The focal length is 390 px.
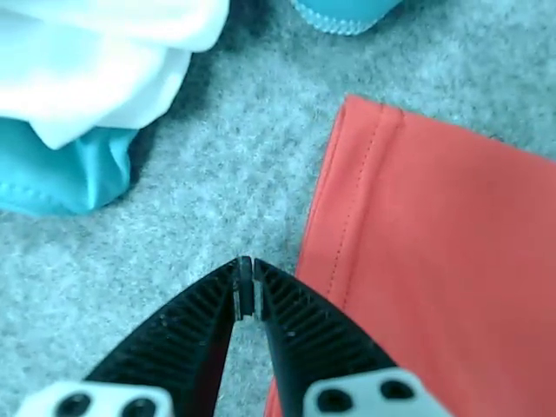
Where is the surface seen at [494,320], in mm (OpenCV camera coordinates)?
(79, 41, 139)

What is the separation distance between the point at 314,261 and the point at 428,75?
0.074 m

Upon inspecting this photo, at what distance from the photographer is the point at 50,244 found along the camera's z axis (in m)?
0.140

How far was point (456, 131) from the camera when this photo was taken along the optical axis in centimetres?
13.5

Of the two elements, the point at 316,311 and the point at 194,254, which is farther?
the point at 194,254

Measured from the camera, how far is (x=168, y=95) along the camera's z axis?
11.8 cm

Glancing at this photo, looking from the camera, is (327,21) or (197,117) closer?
(327,21)

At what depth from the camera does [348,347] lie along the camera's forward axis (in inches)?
3.48

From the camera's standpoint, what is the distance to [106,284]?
0.141 metres

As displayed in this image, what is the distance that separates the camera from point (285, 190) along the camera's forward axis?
137 millimetres

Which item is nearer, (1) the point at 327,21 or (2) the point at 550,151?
(1) the point at 327,21

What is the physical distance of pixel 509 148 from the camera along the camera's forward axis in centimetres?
13.5

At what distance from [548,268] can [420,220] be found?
4.8 centimetres

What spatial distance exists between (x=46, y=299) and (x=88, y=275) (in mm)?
18

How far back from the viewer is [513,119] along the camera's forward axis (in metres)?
0.136

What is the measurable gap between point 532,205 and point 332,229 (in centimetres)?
6.9

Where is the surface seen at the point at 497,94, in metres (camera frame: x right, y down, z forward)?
(0.078, -0.037, 0.135)
